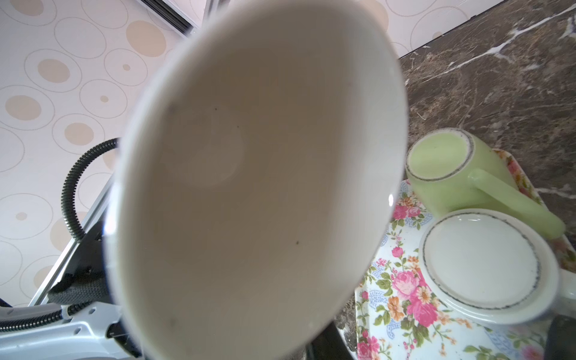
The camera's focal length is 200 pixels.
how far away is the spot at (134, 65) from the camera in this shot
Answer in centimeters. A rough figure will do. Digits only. 61
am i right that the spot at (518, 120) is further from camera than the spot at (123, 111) No
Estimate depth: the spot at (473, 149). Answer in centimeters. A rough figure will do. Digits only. 17
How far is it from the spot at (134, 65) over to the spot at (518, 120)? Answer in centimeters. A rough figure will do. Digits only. 88
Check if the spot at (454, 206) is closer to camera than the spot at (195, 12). Yes
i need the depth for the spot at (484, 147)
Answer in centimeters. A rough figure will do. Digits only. 18
